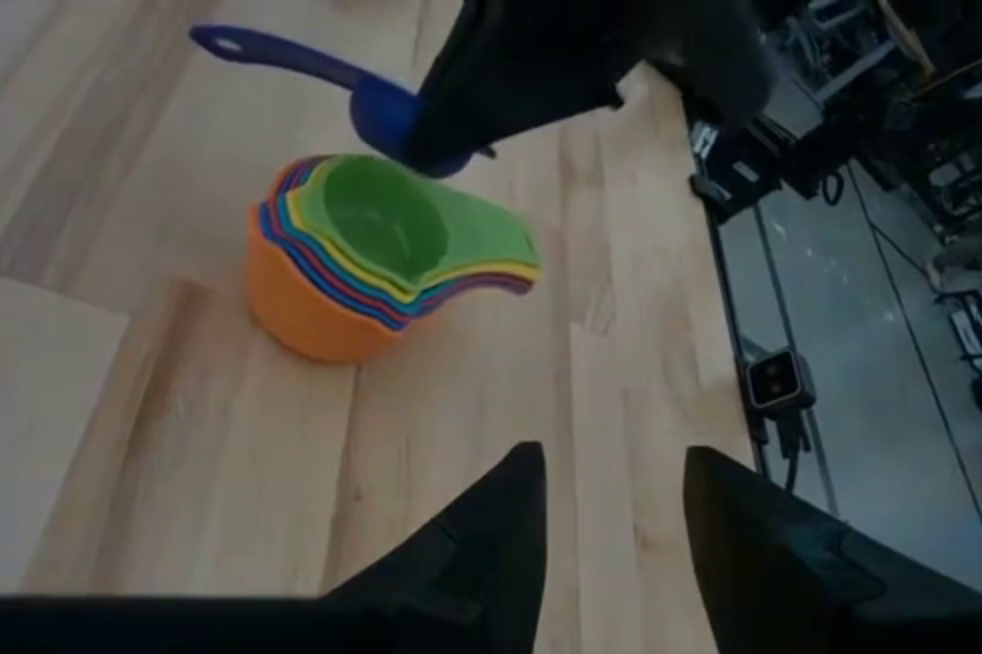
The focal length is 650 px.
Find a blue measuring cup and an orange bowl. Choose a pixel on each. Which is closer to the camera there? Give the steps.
Blue measuring cup: pixel (381, 101), depth ≈ 23.6 cm
Orange bowl: pixel (319, 329), depth ≈ 27.1 cm
Depths: 23.6 < 27.1
Answer: blue measuring cup
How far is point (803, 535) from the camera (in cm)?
7.3
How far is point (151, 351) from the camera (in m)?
0.25
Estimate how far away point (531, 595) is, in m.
0.08
